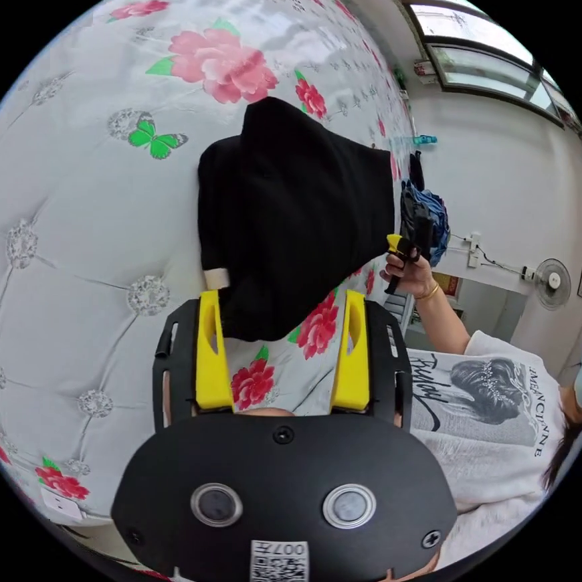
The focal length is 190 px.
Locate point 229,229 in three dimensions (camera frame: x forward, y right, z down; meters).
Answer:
(0.138, -0.048, -0.048)

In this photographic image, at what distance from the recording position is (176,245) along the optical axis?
131 mm

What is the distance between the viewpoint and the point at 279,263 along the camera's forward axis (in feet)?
0.473

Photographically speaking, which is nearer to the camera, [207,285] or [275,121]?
[275,121]

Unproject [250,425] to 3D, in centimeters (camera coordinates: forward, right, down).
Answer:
(4.8, -1.2, 4.1)

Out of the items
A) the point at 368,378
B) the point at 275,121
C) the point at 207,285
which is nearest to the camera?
the point at 368,378

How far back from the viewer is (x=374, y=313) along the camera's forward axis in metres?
0.100

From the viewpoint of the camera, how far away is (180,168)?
11.6 centimetres

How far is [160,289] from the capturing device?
129 millimetres

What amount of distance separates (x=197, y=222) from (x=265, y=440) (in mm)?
155

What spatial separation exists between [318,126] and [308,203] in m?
0.068

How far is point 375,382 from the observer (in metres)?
0.068

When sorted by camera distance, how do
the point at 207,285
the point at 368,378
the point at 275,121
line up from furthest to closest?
the point at 207,285 → the point at 275,121 → the point at 368,378

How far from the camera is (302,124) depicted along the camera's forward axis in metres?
0.110

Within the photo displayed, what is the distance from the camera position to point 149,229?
0.367ft

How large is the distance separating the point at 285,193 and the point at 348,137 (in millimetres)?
291

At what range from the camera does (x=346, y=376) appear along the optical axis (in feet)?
0.232

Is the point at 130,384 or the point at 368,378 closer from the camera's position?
the point at 368,378

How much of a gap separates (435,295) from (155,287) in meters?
0.516

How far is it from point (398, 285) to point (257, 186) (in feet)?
1.211

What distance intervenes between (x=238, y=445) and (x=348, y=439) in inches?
1.27

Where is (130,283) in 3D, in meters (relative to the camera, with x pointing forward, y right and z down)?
(0.109, -0.118, -0.006)
